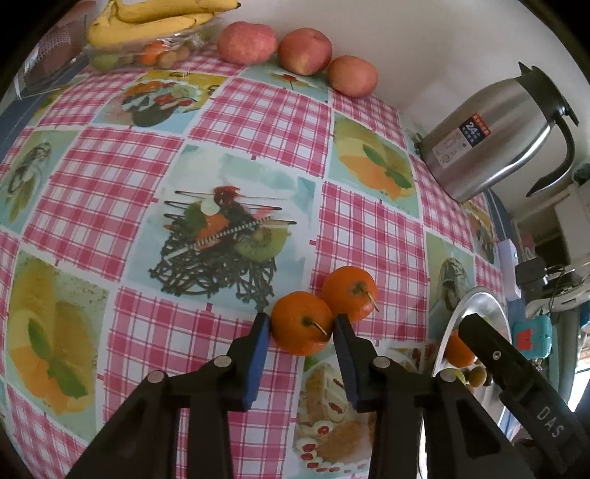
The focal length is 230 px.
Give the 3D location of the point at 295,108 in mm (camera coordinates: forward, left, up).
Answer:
(204, 3, 162)

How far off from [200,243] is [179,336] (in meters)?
0.060

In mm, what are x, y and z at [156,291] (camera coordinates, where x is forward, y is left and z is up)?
(117, 86, -19)

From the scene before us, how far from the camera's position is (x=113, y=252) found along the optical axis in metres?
0.111

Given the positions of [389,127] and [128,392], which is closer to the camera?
[128,392]

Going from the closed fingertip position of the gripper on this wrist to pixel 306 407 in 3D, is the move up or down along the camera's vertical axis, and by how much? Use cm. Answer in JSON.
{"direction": "down", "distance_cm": 6.3}

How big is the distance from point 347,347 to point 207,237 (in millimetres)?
107

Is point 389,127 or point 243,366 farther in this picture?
point 389,127

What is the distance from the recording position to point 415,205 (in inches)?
8.86

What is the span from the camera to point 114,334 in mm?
98

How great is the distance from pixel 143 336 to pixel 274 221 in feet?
0.383

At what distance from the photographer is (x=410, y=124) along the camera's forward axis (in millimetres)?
311

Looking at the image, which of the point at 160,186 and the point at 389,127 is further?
the point at 389,127

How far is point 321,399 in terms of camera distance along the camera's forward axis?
0.132 meters

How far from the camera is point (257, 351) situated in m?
0.090

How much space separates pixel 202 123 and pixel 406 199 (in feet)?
0.717

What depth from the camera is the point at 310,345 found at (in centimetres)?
11.6

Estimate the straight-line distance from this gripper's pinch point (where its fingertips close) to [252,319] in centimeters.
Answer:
2.9

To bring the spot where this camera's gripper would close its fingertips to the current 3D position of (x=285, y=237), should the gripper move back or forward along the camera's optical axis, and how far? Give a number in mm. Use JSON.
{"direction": "forward", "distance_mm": 27}

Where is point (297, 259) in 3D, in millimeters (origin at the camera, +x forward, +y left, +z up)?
(156, 1, 0)

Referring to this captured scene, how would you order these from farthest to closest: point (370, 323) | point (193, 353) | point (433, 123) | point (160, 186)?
point (433, 123) > point (370, 323) > point (160, 186) > point (193, 353)

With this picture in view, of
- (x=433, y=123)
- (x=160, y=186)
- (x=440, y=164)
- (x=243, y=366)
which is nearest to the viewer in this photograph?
(x=243, y=366)

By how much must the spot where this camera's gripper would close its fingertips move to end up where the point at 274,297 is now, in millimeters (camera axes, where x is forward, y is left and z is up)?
(12, 15, 10)

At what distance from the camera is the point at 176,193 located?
138 mm

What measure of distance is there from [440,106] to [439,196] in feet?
0.692

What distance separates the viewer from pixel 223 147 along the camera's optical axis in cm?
16.1

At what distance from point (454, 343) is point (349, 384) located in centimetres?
15.8
